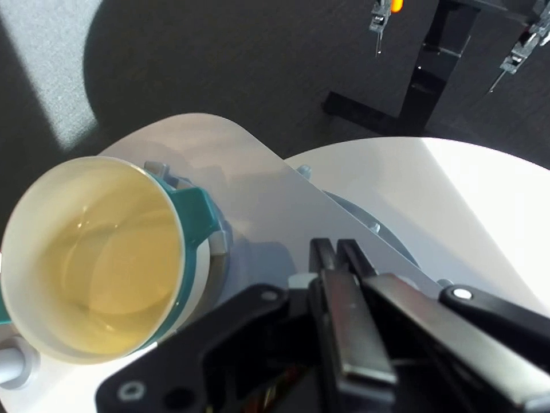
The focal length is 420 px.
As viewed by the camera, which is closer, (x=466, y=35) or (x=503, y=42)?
(x=466, y=35)

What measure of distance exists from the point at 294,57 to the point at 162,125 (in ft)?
4.564

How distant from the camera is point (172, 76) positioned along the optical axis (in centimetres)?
171.4

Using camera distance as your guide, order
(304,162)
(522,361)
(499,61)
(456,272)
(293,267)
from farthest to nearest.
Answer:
(499,61), (304,162), (456,272), (293,267), (522,361)

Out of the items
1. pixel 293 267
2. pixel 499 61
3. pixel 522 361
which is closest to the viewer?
pixel 522 361

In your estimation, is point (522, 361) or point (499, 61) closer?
point (522, 361)

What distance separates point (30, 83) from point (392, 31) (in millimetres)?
1543

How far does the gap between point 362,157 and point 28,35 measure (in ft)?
5.978

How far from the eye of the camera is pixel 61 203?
282mm

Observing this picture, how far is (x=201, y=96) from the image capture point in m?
1.678

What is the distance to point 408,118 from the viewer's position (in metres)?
1.257

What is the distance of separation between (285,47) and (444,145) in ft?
3.484

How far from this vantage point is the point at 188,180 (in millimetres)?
333

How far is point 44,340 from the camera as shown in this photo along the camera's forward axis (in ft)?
0.821

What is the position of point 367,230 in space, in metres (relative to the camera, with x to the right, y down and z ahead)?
(0.066, 0.018, 0.305)

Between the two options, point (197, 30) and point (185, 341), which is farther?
point (197, 30)

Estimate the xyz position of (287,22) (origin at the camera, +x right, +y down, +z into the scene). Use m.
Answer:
(0.047, -0.721, 1.656)

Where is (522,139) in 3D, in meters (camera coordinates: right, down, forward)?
(0.837, -0.226, 1.455)

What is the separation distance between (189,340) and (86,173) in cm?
21.4

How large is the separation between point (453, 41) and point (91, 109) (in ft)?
4.774

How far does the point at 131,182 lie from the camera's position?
28.0 centimetres

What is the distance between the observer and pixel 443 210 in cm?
73.1

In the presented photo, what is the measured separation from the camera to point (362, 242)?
30.4cm
